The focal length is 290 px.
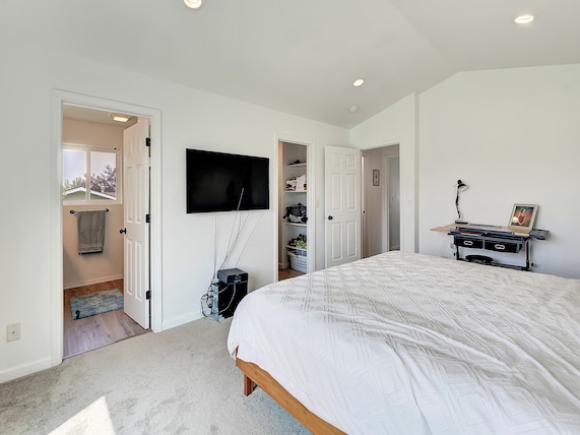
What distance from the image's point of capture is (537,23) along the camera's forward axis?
2.20 meters

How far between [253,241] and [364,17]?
2522 mm

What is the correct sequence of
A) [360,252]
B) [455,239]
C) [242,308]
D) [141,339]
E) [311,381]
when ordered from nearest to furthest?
[311,381] → [242,308] → [141,339] → [455,239] → [360,252]

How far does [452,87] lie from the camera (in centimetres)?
363

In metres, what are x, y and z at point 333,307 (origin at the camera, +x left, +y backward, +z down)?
(-0.23, -1.49, 0.46)

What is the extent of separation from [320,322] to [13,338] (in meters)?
2.30

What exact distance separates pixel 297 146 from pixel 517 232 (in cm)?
359

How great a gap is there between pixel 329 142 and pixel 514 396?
13.1 ft

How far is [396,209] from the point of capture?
6.04 meters

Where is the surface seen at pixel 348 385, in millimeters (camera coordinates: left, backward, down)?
(-233, -1121, 657)

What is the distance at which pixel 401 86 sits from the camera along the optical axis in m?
3.62

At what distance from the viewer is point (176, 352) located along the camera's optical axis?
244 cm

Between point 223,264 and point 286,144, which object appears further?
point 286,144

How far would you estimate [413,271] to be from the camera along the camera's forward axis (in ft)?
6.89

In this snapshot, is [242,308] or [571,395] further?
[242,308]

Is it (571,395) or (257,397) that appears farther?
(257,397)

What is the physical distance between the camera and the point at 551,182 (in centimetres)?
298

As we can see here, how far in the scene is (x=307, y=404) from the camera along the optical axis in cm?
132

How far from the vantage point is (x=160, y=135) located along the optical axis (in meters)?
2.81

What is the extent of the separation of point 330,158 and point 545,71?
2602 millimetres

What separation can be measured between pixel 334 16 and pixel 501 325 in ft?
7.96

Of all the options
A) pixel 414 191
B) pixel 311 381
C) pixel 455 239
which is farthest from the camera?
pixel 414 191

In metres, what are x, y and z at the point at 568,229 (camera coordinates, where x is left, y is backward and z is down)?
(-2.92, -2.90, 0.12)
